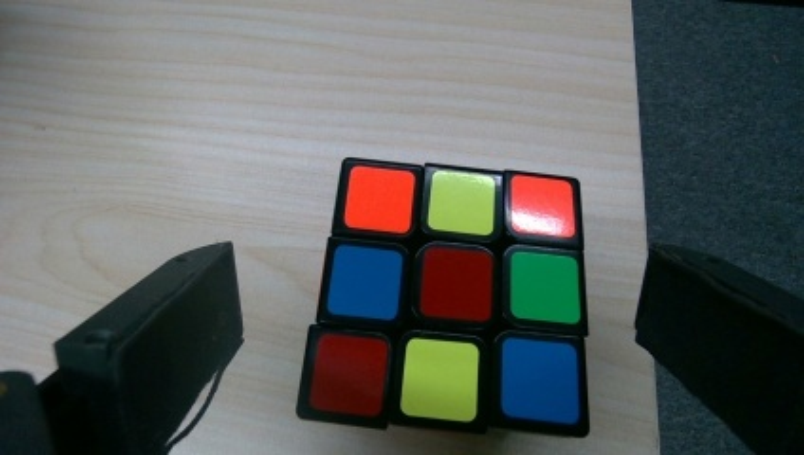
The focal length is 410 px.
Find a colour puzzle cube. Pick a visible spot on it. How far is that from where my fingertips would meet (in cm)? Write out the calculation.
Where the fingertips would meet: pixel (433, 251), depth ~ 11.2 cm
Colour puzzle cube: pixel (448, 332), depth ~ 8.8 cm
Ahead = object depth - fingertip depth = 8.8 - 11.2 = -2.4 cm
Right of the fingertips ~ 0.1 cm
Down from the fingertips ~ 1.6 cm
Straight-line distance = sqrt(ahead**2 + right**2 + down**2) = sqrt((-2.4)**2 + 0.1**2 + 1.6**2) = 2.9 cm
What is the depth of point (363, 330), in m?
0.09
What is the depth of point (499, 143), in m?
0.17
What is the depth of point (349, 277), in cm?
9.0
